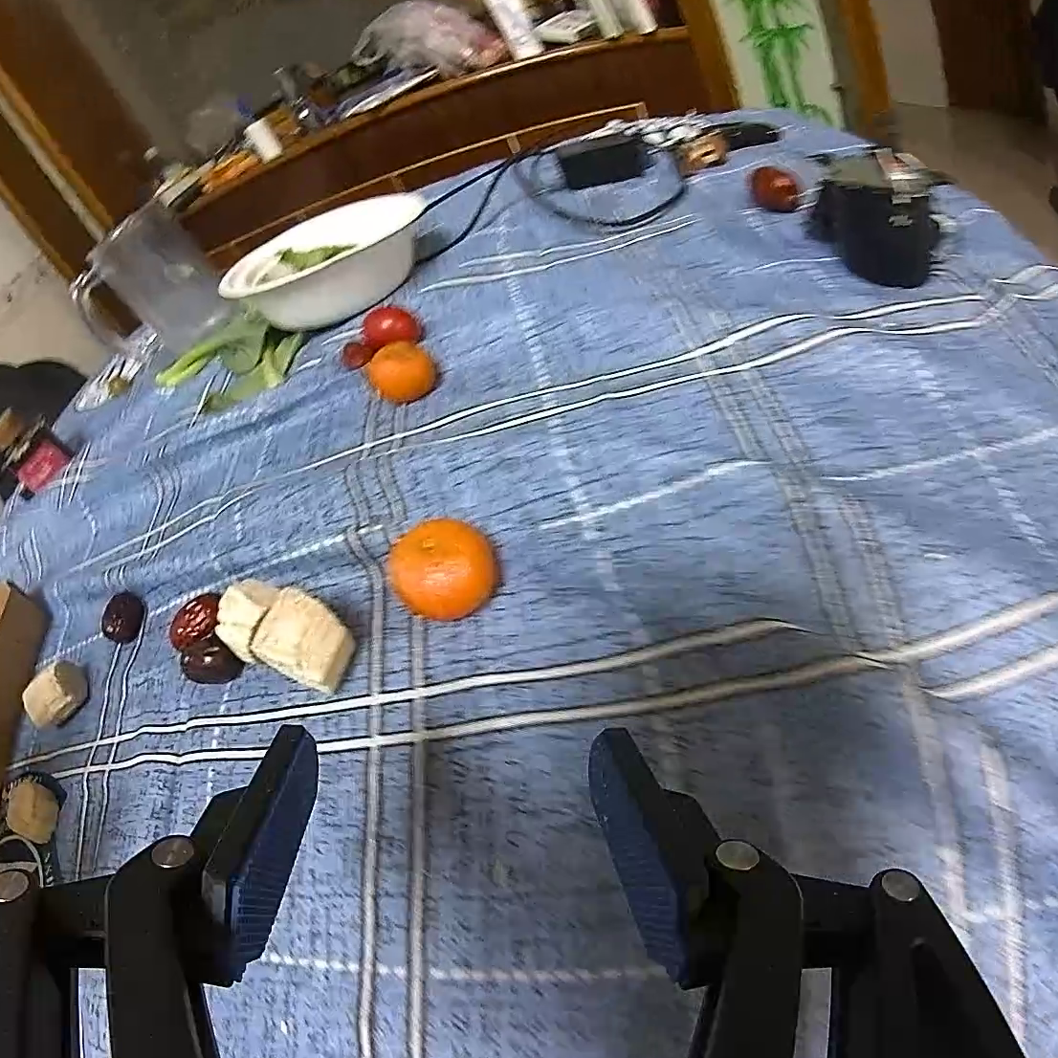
With col = 1 - int(2 * x / width), which index would the cloth at pixel (881,561) get, column 1 or column 0? Return JSON. -> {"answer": "column 0"}
If this photo were flipped vertically, which side would the cloth at pixel (881,561) be on, left or right? Return JSON. -> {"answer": "right"}
